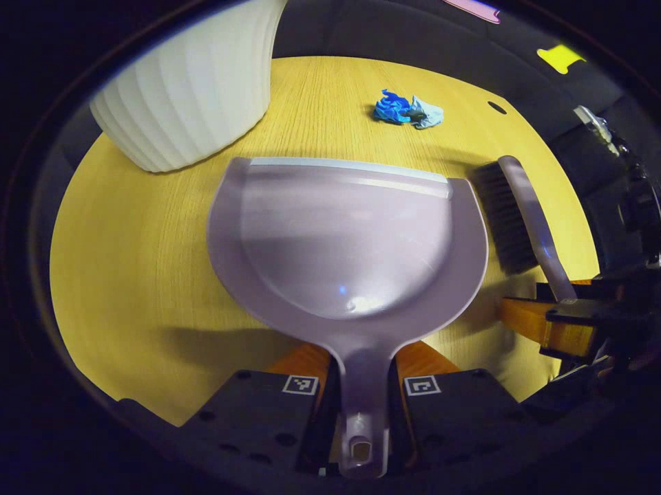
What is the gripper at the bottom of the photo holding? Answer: It is holding a dustpan by its handle.
Identify whichever of the dustpan at (x=344, y=240) and the spot at pixel (x=435, y=383) lies farther from the camera. Format: JSON Answer: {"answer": "dustpan at (x=344, y=240)"}
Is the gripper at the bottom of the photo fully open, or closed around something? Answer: Closed around something
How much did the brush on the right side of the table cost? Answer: I can't tell the brush's price from the photo.
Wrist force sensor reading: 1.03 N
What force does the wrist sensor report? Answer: The wrist sensor reports a force of 1.03 N.
